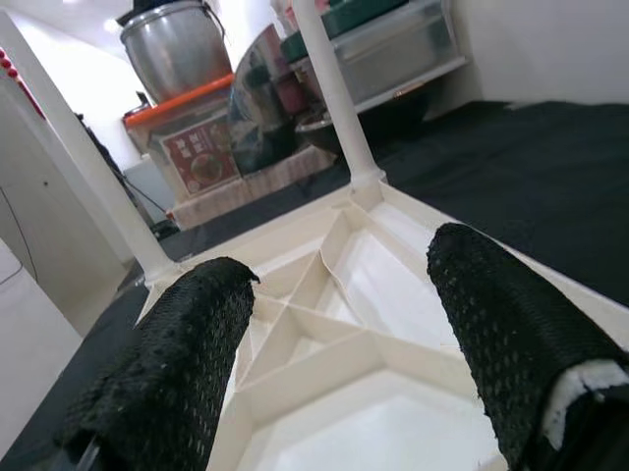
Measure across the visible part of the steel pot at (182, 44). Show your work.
Physical span ≈ 27.1 cm
Endpoints: (133, 65), (219, 29)
Span in pixels = √((219 - 133)² + (65 - 29)²) = 93 px
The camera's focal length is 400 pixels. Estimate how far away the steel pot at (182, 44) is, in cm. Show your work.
Depth = focal length × physical span / span in pixels = 400 × 27.1 / 93 = 116.6 cm
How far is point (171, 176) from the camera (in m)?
1.175
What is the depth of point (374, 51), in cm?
80.9
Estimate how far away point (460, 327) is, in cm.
9.1
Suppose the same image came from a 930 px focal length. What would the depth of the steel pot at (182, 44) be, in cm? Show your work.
Depth = focal length × physical span / span in pixels = 930 × 27.1 / 93 = 271.0 cm
